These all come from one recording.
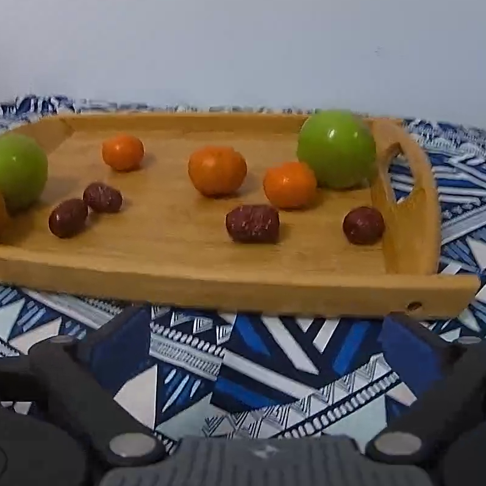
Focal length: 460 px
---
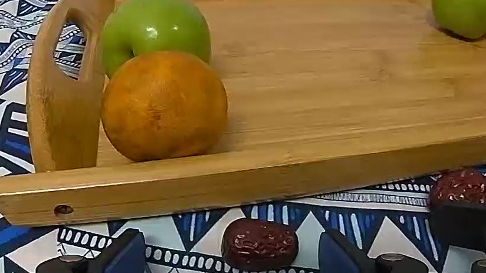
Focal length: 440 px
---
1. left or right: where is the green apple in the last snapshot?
Left.
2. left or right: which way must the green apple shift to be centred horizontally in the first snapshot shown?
Left.
